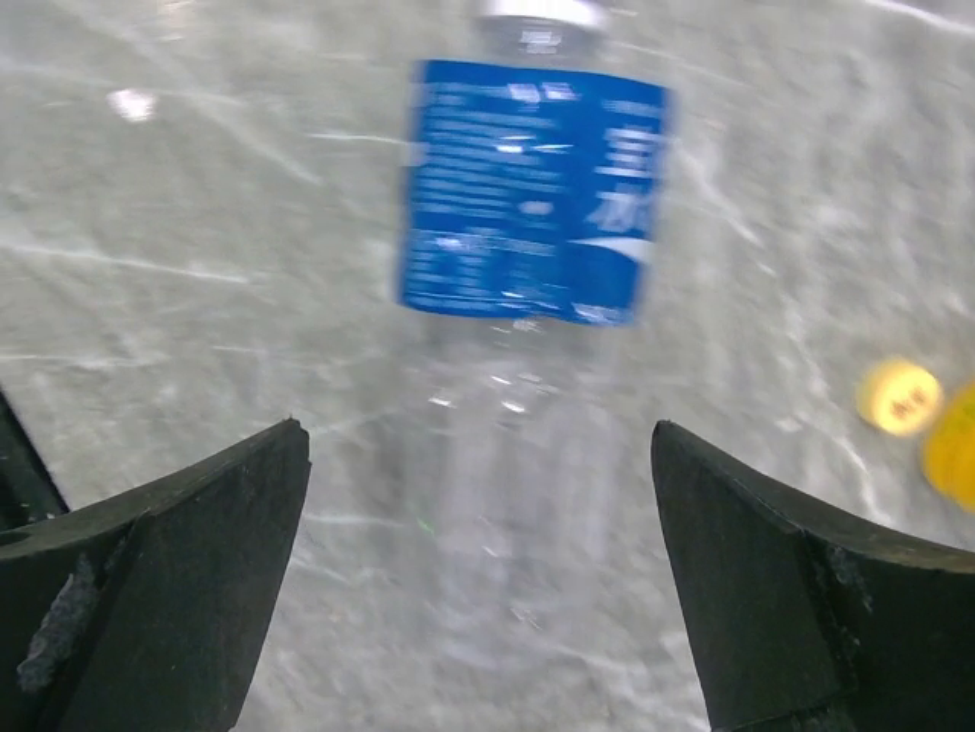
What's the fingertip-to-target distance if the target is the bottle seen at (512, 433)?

Around 8.4 centimetres

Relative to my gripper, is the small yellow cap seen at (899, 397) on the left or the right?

Right

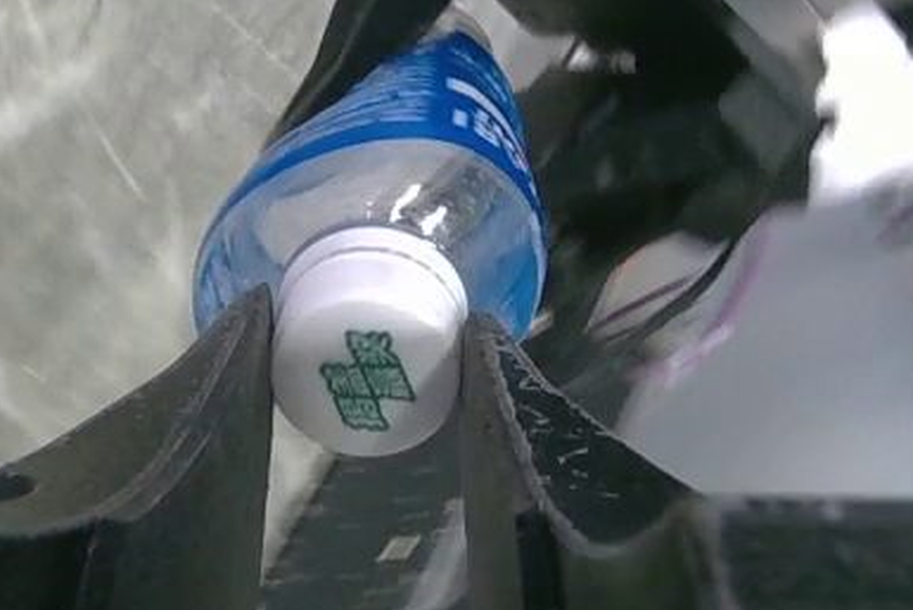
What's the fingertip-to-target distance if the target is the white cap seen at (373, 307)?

Around 1.7 centimetres

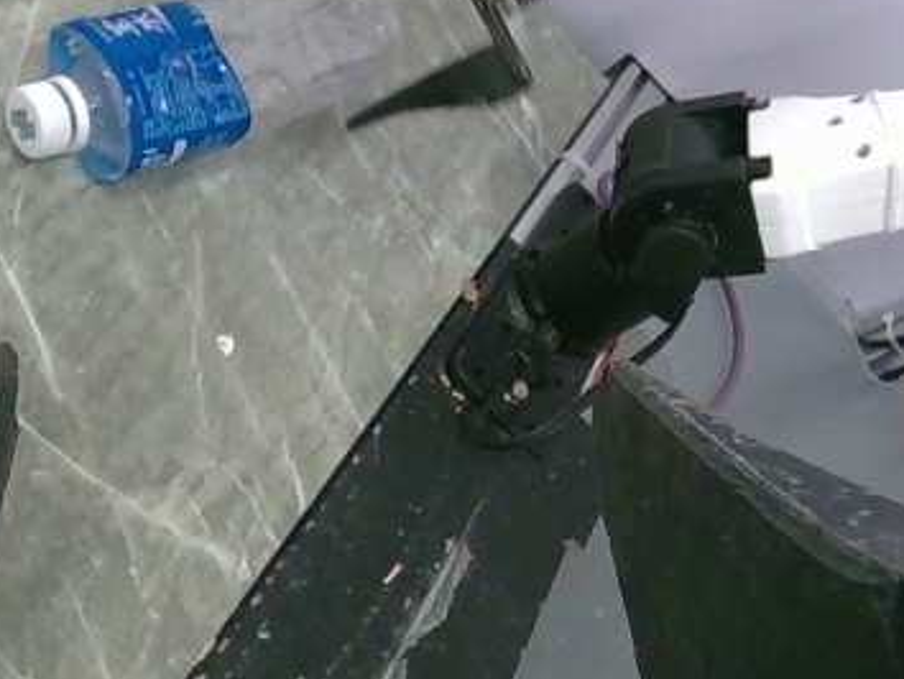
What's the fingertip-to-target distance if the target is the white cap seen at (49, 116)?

Around 29.5 centimetres

